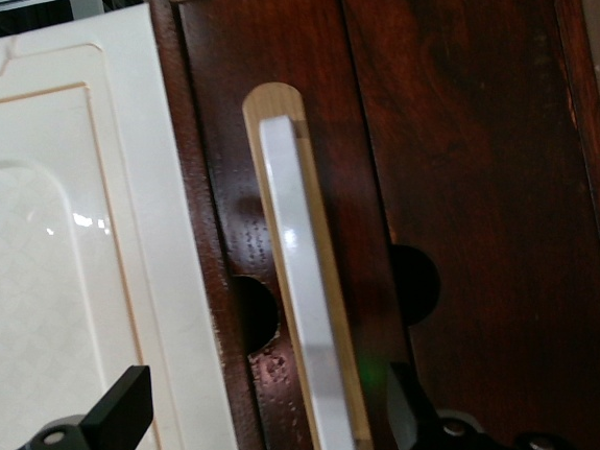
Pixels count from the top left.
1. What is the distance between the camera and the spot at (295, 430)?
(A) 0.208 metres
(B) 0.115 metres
A
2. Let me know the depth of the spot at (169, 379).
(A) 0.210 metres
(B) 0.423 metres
A
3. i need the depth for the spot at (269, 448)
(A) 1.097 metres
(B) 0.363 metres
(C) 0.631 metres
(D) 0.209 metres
D
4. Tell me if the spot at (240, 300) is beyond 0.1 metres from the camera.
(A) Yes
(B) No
A
